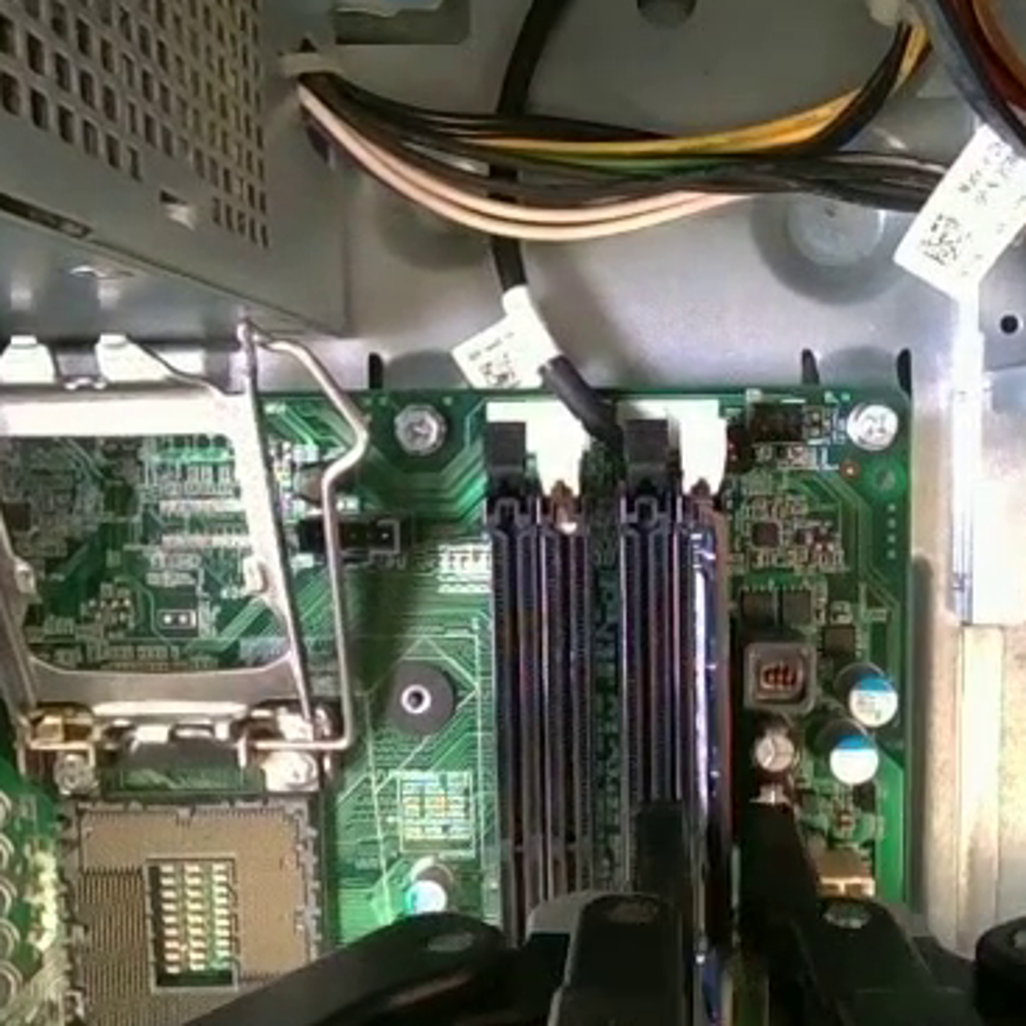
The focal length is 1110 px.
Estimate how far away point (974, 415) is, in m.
0.184
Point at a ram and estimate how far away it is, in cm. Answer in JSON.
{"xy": [711, 691], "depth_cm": 16.6}
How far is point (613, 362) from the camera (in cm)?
18.4
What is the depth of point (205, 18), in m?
0.124
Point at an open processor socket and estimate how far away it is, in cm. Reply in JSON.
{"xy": [191, 898], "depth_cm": 18.1}
